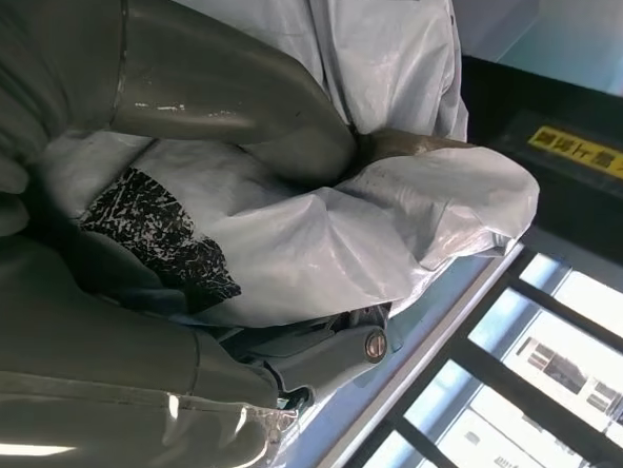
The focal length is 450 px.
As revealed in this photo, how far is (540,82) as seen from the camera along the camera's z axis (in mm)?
385

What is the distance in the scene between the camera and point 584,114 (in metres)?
0.35

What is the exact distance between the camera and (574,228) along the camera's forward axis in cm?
30.4

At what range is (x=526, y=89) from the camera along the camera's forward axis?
38.7cm

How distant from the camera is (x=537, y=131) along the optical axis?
35.8 cm

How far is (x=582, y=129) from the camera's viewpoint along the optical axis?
343 mm

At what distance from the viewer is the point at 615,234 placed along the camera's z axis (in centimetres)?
29.0

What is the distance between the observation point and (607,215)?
29.9 centimetres

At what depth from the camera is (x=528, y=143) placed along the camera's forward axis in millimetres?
355
